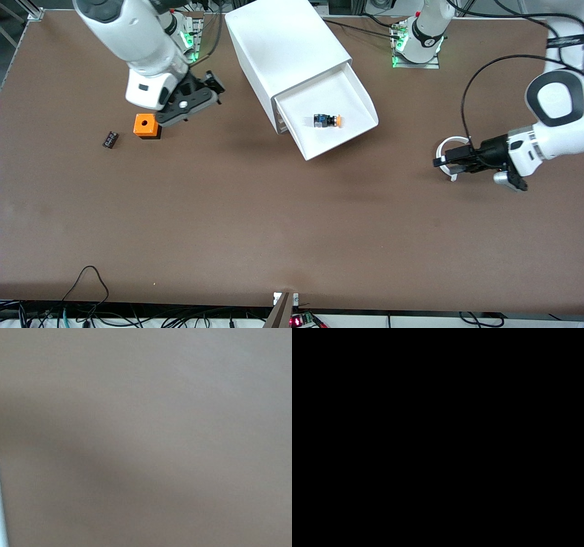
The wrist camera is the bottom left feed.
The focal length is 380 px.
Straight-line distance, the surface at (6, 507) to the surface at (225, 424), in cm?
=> I'd say 33.5 cm.
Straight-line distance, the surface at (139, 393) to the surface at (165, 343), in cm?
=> I'd say 7.2 cm.
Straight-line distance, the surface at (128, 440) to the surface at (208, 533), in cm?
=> I'd say 17.1 cm.
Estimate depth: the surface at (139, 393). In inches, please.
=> Roughly 20.1 in.
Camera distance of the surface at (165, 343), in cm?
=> Roughly 49.9 cm.
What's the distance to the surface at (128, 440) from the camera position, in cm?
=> Roughly 51.8 cm.
